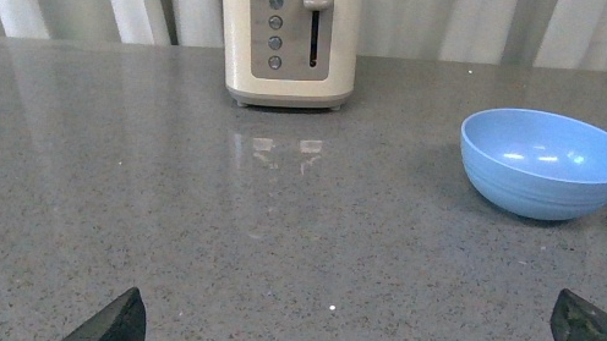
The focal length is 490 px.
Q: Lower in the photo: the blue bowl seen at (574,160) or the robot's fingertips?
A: the robot's fingertips
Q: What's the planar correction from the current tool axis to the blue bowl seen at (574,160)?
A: 24.1 centimetres to the right, then 11.6 centimetres down
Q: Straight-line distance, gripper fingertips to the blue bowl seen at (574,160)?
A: 41.8 centimetres
